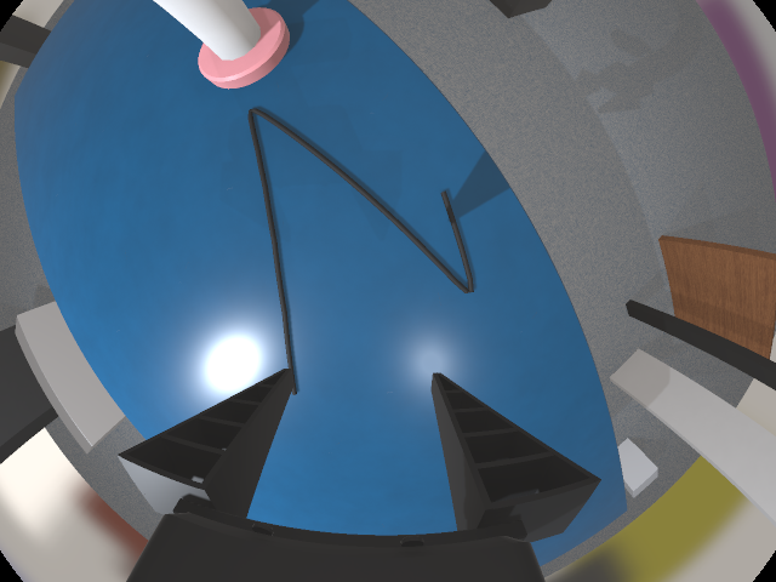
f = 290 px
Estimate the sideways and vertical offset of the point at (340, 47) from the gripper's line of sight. Move the gripper 28mm to the left and 236mm up.
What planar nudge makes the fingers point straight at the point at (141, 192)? The offset is 241mm to the left and 121mm up.
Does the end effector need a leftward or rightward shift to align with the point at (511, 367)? That's right.
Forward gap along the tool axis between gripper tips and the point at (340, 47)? About 122mm along the axis.
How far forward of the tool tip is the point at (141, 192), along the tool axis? It's 115mm.
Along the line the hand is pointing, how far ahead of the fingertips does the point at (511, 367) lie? Roughly 113mm.
